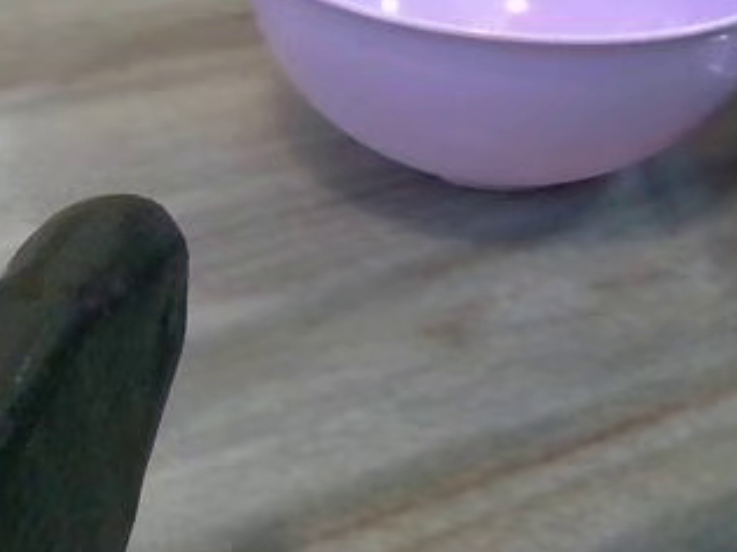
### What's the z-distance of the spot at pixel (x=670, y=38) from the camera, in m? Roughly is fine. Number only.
0.18

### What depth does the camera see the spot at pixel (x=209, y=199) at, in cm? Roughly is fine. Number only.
24

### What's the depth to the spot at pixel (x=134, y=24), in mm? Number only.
314

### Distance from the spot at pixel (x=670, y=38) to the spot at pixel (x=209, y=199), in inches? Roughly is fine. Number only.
5

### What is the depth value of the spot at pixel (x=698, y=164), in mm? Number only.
249

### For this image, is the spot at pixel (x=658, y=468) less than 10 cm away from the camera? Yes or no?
No

